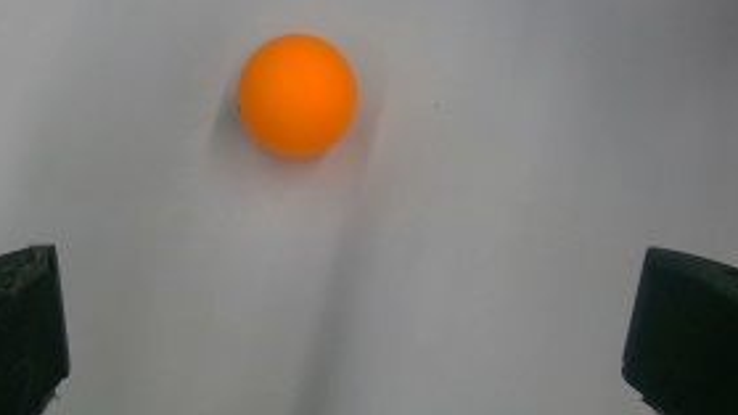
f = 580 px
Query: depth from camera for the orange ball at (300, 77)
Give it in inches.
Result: 7.1
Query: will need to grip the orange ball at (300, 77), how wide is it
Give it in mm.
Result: 38
